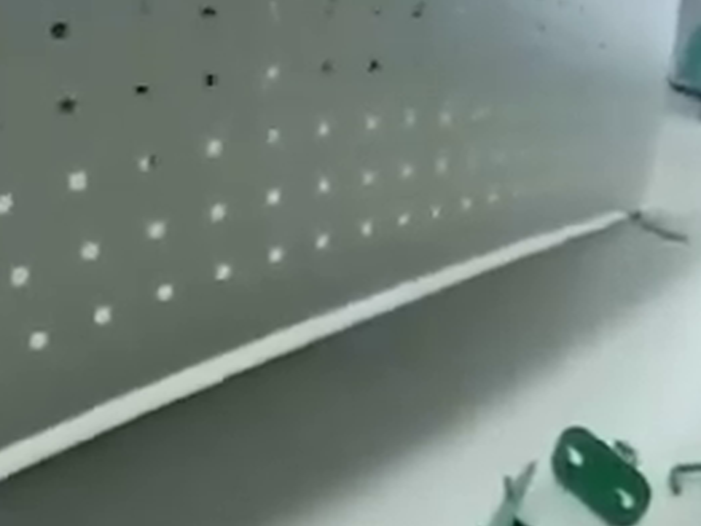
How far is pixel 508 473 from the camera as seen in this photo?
0.656ft

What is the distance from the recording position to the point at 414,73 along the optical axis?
0.257 m

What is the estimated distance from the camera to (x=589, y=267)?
1.254 ft

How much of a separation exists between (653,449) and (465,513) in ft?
0.329

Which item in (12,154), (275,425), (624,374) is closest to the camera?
(12,154)

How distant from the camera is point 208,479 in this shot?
18.9 centimetres

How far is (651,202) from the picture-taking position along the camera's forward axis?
559mm

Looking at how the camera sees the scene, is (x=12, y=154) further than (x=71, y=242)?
No

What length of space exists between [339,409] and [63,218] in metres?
0.132

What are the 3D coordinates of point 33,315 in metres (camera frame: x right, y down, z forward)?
(-0.109, 0.013, 0.176)

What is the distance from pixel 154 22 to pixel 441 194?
0.584ft

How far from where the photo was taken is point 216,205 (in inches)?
8.46

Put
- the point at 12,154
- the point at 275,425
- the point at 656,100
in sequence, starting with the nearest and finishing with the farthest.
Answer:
the point at 12,154, the point at 275,425, the point at 656,100

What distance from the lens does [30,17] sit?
0.143m

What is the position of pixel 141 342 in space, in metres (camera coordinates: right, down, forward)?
(-0.082, 0.029, 0.212)

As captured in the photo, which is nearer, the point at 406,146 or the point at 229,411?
the point at 229,411

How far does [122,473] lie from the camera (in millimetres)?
188

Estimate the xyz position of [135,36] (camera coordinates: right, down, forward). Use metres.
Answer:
(-0.067, -0.078, 0.169)

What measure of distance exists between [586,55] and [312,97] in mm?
230

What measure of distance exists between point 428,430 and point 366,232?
0.102 meters

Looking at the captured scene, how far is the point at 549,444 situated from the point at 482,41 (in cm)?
20.1

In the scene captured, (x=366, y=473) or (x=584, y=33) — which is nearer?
(x=366, y=473)

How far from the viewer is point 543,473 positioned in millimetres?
200
